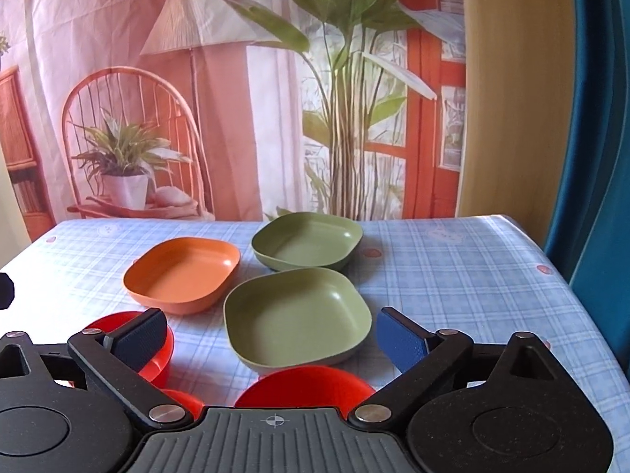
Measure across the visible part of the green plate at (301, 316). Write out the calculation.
True span ≈ 15.0 cm
Opposite edges: (226, 329), (368, 308)
Span in pixels = √((368 - 226)² + (329 - 308)²) = 144 px
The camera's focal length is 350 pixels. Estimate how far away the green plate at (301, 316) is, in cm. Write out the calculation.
Distance = focal length · true span / span in pixels = 350 · 15.0 / 144 = 36.5 cm
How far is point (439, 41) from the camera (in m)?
0.481
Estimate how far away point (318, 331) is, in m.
0.363
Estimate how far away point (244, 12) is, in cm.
53.8
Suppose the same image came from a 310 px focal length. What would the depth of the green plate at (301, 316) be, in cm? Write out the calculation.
Distance = focal length · true span / span in pixels = 310 · 15.0 / 144 = 32.3 cm
